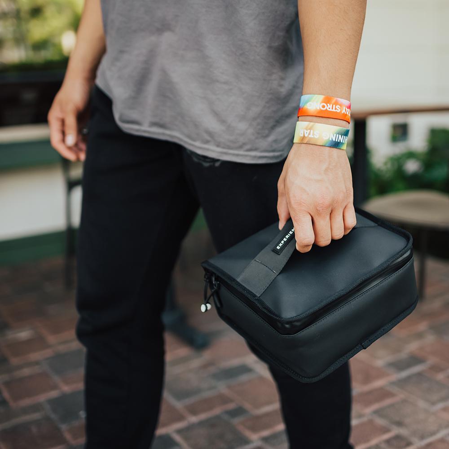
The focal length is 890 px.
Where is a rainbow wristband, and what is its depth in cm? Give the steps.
Position in the image: (321, 134)
Opposite edges: (294, 131), (347, 138)
Size in the image = √((347 − 294)² + (138 − 131)²) = 53 px
Real size ≈ 6.0 cm
Distance from the camera = focal length × real size / size in the image = 890 × 6.0 / 53 = 100.8 cm
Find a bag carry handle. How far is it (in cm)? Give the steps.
Position in the image: (277, 257)
Opposite edges: (238, 280), (358, 209)
Size in the image = √((358 − 238)² + (280 − 209)²) = 139 px
Real size ≈ 16.1 cm
Distance from the camera = focal length × real size / size in the image = 890 × 16.1 / 139 = 103.1 cm
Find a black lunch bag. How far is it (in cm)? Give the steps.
Position in the image: (314, 294)
Opposite edges: (201, 308), (413, 279)
Size in the image = √((413 − 201)² + (308 − 279)²) = 214 px
Real size ≈ 24.8 cm
Distance from the camera = focal length × real size / size in the image = 890 × 24.8 / 214 = 103.1 cm
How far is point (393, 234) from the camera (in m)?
1.077
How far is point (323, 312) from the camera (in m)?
1.003
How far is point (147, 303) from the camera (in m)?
1.260
